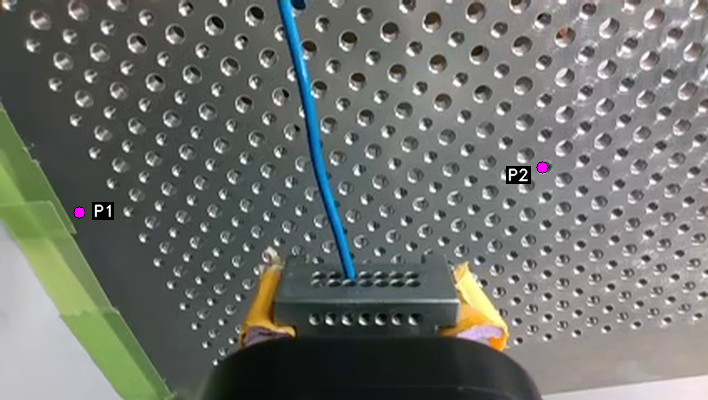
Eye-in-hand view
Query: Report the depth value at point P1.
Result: 30.2cm.
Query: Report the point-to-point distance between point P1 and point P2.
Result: 27.1cm.
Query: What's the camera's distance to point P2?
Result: 28.2cm.
